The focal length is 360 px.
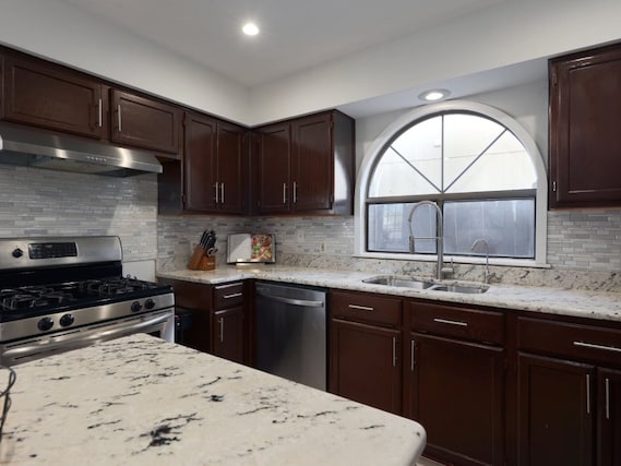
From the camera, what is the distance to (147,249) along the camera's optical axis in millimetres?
2909

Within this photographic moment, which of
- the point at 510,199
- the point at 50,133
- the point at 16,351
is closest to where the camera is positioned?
the point at 16,351

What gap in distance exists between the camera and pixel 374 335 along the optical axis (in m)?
2.26

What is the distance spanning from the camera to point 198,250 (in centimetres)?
307

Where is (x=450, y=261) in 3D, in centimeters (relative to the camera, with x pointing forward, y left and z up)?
(260, -101, -20)

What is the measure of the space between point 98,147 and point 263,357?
1855 mm

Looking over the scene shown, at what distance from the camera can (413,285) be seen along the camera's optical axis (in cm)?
268

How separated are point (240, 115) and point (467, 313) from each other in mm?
2462

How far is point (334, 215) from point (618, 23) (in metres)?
1.96

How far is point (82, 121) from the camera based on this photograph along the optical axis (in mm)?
2220

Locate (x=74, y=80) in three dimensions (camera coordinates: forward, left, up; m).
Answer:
(2.18, 1.41, 0.92)

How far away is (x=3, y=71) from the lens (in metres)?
1.92

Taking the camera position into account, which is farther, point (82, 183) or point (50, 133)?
point (82, 183)

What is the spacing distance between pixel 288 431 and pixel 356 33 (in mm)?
2479

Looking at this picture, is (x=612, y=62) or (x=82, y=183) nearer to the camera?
(x=612, y=62)

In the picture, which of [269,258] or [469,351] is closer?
[469,351]

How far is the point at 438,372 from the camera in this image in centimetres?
202

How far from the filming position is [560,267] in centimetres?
221

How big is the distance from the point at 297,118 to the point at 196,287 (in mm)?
1594

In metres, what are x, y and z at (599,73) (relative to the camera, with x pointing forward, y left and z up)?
(1.84, -1.49, 0.82)

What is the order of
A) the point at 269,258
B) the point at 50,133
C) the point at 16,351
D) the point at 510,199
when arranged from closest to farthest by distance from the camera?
the point at 16,351 → the point at 50,133 → the point at 510,199 → the point at 269,258

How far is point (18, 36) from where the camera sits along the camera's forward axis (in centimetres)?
193

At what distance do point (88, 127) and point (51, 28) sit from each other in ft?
1.77
